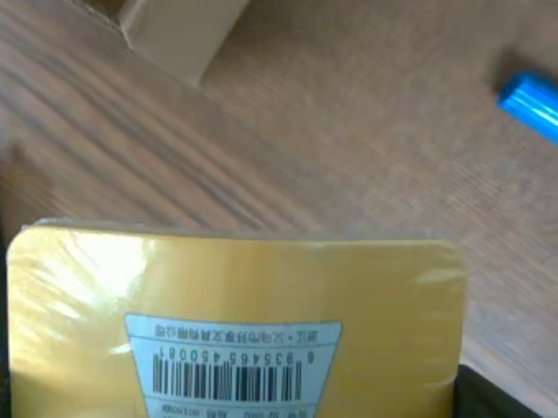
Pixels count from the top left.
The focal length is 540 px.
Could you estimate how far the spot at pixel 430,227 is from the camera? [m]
0.210 m.
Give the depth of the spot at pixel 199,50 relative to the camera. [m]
0.195 m.
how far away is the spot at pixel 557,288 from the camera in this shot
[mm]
216 mm.
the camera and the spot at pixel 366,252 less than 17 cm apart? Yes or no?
Yes.
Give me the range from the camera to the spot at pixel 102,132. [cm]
20.0 cm.
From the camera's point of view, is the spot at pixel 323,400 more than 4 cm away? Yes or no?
Yes.
